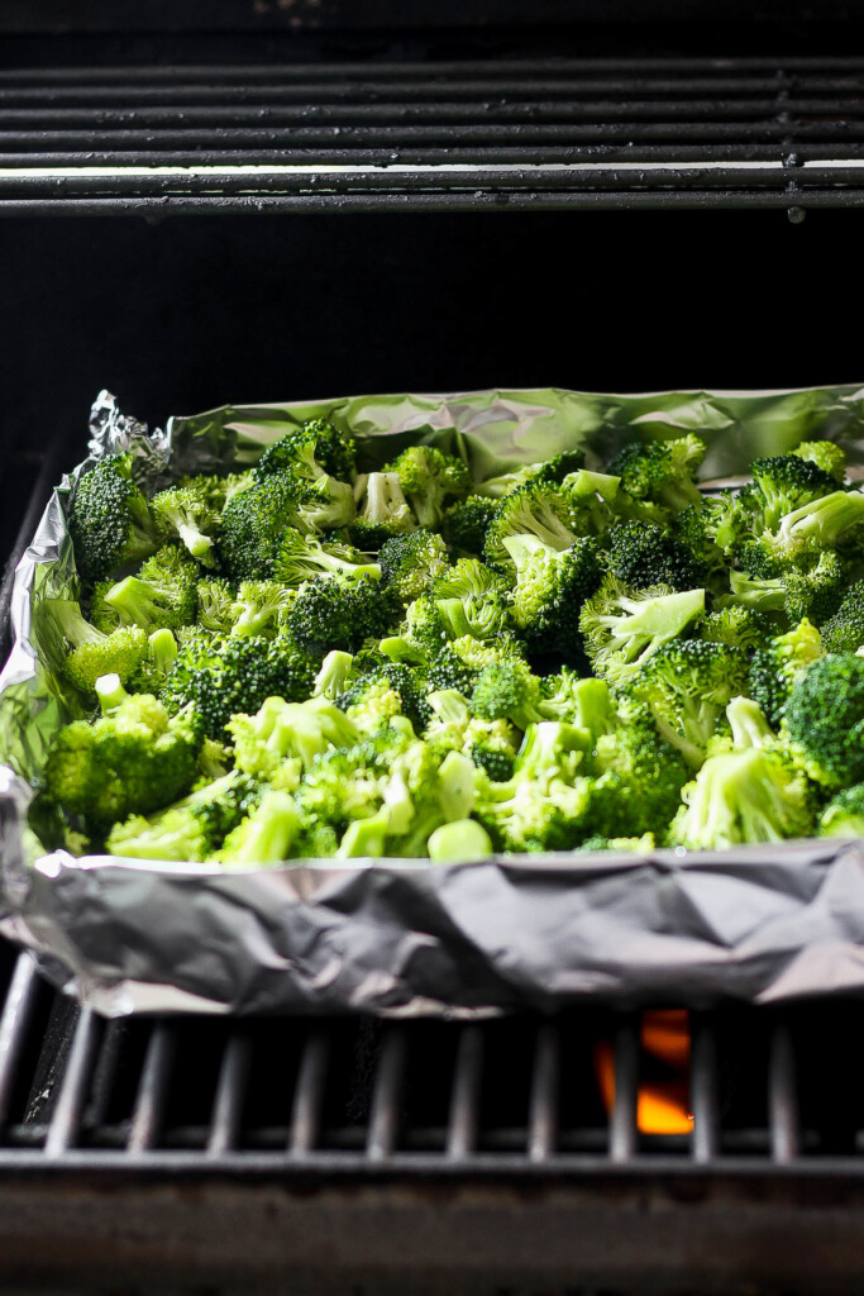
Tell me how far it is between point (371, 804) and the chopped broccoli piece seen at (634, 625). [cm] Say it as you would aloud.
Thirteen centimetres.
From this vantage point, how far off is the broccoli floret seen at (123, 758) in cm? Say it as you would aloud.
Fifty-three centimetres.
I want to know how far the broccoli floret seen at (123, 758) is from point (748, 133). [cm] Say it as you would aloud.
Thirty centimetres.
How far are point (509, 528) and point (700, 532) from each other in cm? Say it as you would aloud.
Seven centimetres.
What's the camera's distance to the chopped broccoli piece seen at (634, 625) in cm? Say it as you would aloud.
Fifty-seven centimetres.
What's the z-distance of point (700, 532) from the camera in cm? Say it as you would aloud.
Sixty-two centimetres.
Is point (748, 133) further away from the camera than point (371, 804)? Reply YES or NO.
YES.
